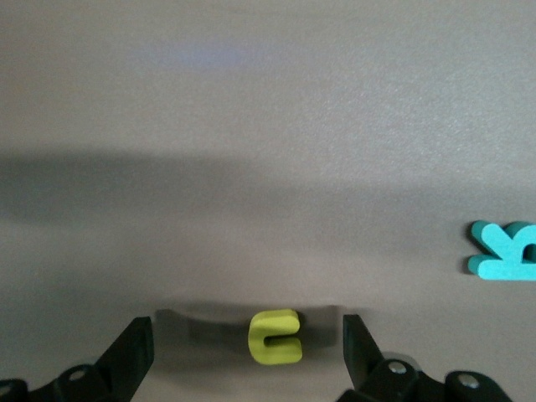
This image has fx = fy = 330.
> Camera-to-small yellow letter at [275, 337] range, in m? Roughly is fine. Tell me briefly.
Close to 0.15 metres.
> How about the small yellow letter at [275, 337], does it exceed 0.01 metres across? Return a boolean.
true
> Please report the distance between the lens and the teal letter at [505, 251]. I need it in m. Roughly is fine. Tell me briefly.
Maybe 0.14 metres.
